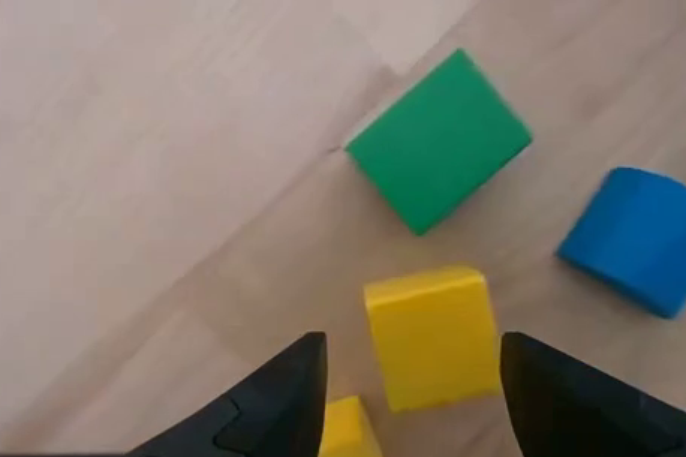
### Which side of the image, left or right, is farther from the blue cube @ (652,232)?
Left

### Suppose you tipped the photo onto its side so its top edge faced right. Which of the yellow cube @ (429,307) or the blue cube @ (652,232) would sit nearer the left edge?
The yellow cube

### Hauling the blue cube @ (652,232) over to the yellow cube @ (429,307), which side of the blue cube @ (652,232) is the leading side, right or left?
Left

